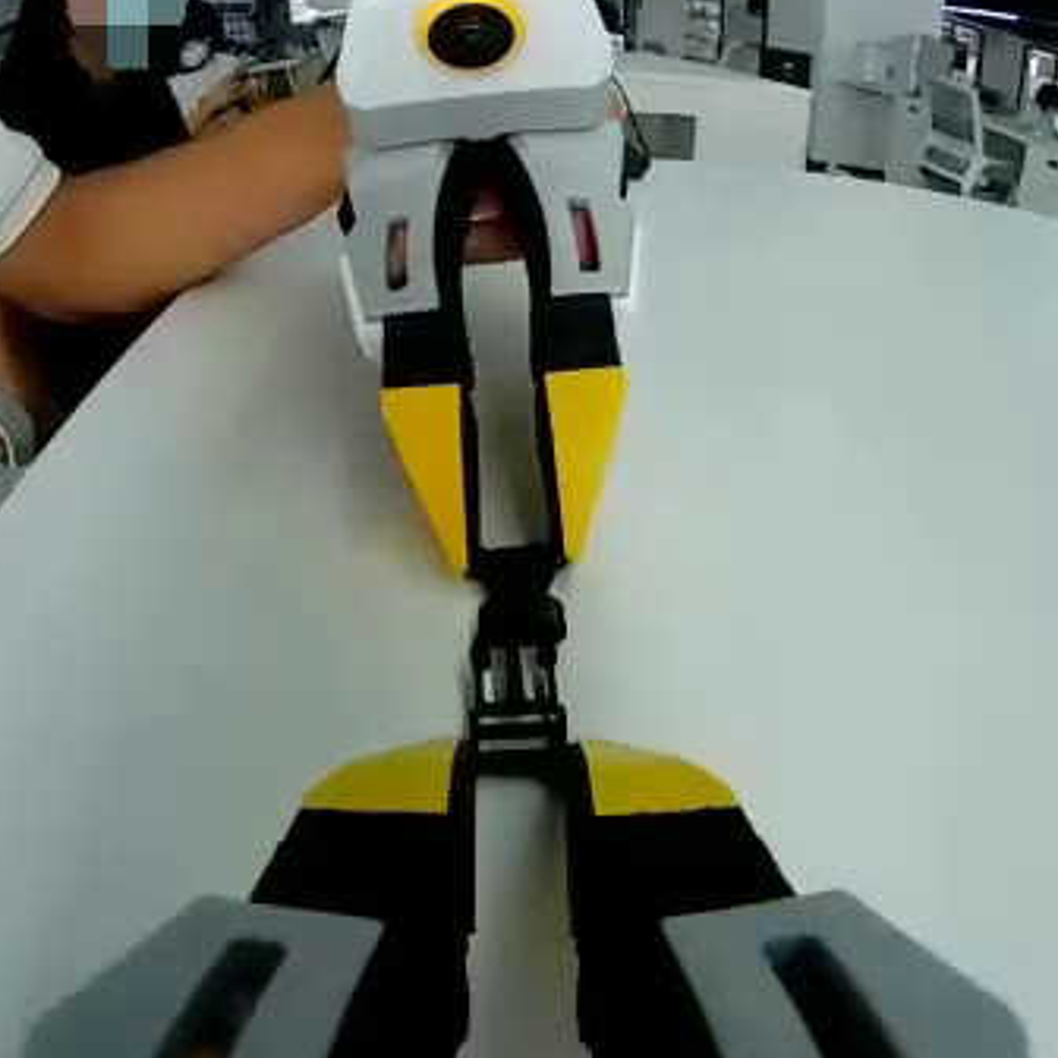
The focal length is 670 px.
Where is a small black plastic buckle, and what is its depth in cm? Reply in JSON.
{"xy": [517, 732], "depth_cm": 13.2}
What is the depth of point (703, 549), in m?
0.18
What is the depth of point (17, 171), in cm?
27.0
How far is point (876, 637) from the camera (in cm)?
15.0
